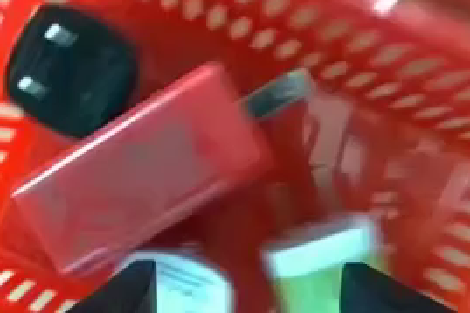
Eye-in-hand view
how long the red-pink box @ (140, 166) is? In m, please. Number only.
0.055
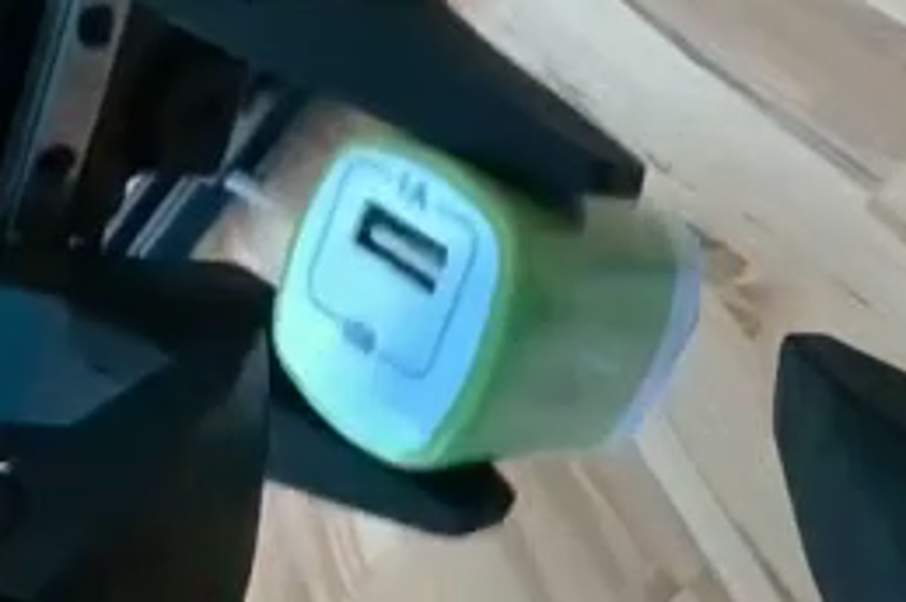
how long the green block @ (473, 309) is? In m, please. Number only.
0.040
